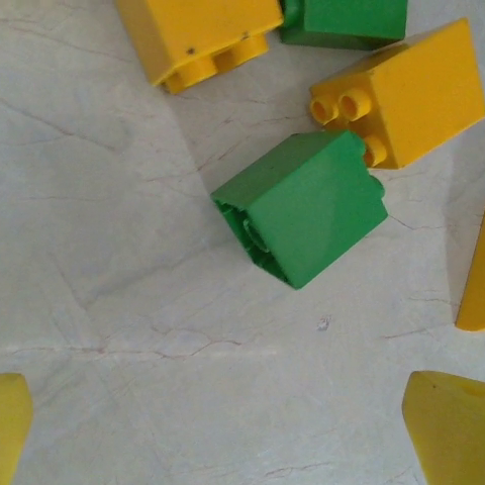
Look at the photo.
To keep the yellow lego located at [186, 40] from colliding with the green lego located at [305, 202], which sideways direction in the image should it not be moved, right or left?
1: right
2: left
1: right
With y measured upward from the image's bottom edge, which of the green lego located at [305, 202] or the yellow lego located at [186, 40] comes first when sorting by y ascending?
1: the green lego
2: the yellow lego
1: the green lego
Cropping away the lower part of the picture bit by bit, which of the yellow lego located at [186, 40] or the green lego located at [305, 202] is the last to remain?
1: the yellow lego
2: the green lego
1: the yellow lego
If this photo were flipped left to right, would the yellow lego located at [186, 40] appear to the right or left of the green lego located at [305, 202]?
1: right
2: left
1: right
